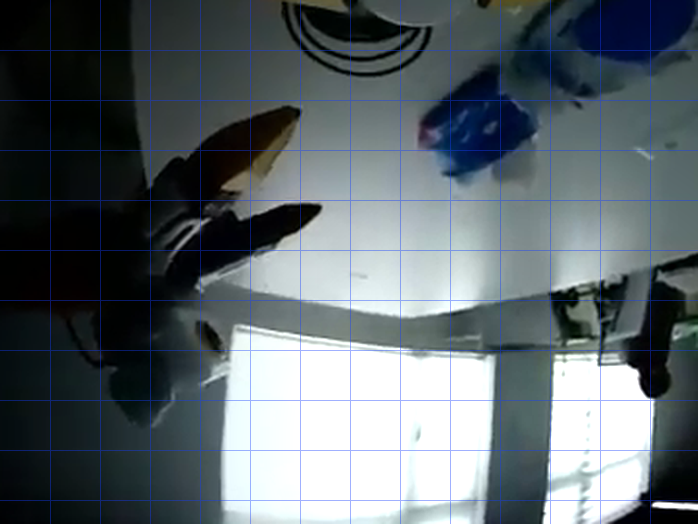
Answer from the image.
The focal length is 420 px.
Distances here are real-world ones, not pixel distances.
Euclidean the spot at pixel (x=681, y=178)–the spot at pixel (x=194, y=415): 2.12 m.
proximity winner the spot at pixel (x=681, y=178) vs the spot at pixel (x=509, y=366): The spot at pixel (x=681, y=178).
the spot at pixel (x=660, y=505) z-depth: 3.13 m.
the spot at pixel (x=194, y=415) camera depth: 1.90 m.
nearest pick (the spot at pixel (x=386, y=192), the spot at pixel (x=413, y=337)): The spot at pixel (x=386, y=192).
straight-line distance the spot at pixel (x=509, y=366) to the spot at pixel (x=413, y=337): 0.90 m.
